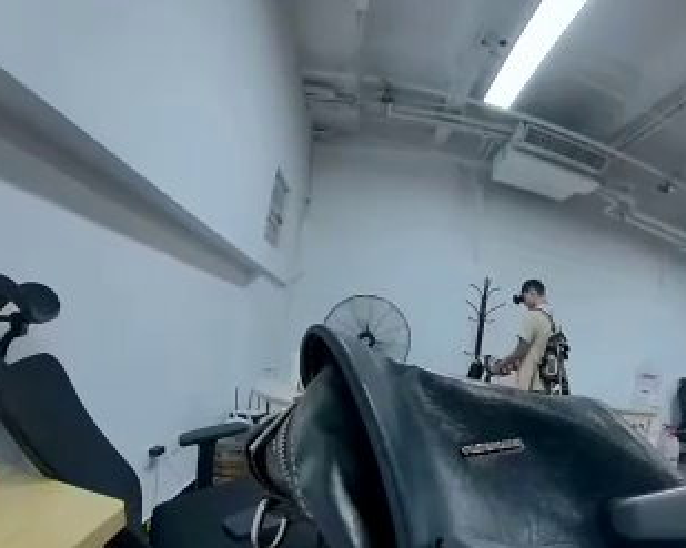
Operator: From where this photo was taken, how far away is the point at (609, 309)?
[A] 3.05 m
[B] 0.86 m
[C] 1.62 m
Robot: A
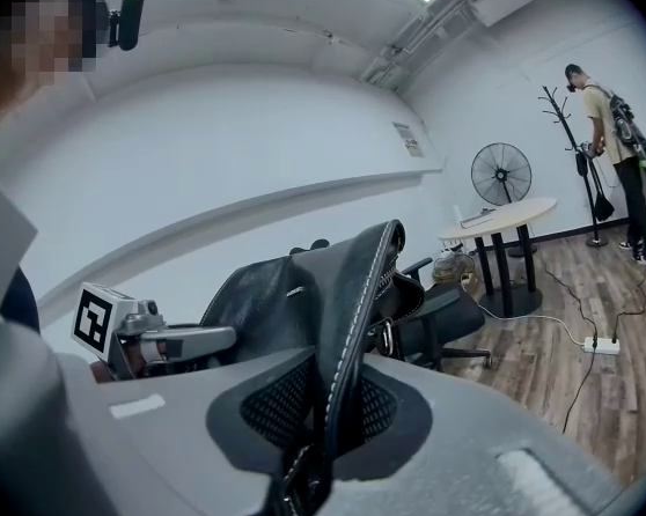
Operator: From where this photo was taken, how far away is the point at (460, 148)?
[A] 1.31 m
[B] 2.74 m
[C] 1.90 m
[D] 0.91 m
Robot: C
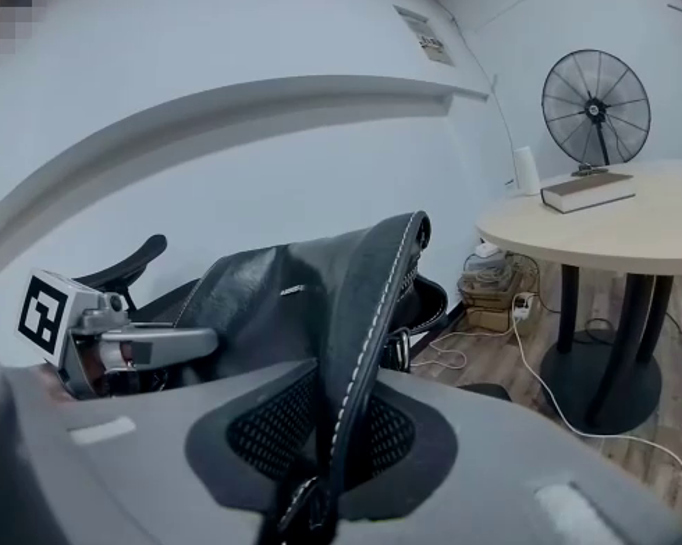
Operator: From where this photo was taken, how far away is the point at (448, 287)?
[A] 0.60 m
[B] 1.24 m
Robot: B
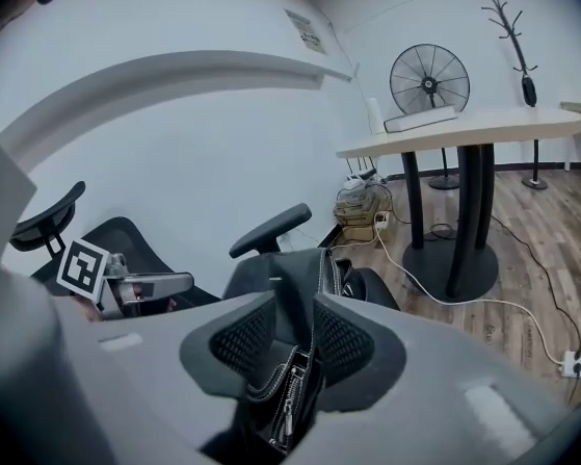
Operator: From where this photo was taken, how far away is the point at (216, 150)?
[A] 0.69 m
[B] 1.17 m
Robot: A
